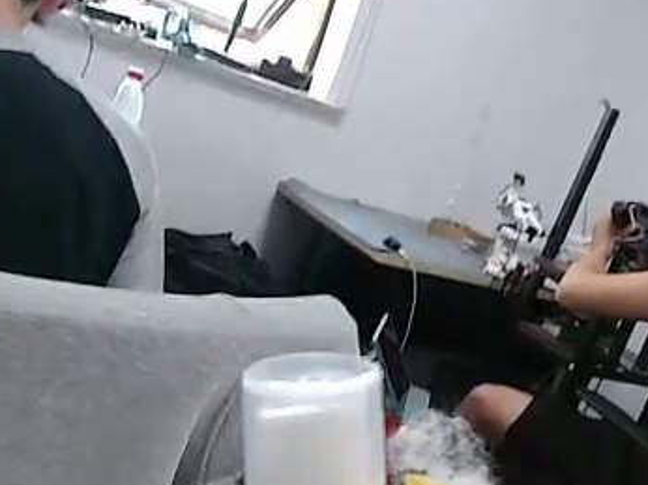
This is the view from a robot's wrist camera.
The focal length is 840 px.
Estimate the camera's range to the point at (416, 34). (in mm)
Roughly 2928 mm from the viewpoint.
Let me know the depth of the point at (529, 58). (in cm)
I'd say 315 cm.
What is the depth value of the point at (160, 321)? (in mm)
The camera is 477 mm from the point at (160, 321).
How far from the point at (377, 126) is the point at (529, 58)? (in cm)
Around 64 cm, point to point.
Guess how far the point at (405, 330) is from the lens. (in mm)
Depth: 2566 mm.
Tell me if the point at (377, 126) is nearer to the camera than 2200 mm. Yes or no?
no
